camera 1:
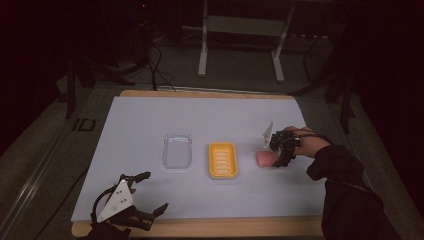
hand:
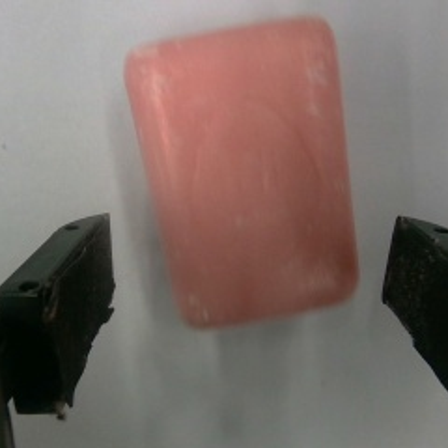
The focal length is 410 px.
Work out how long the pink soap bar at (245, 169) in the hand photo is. 7.5 centimeters, roughly.
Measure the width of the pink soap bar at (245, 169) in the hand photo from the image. Maybe 5.1 centimeters.
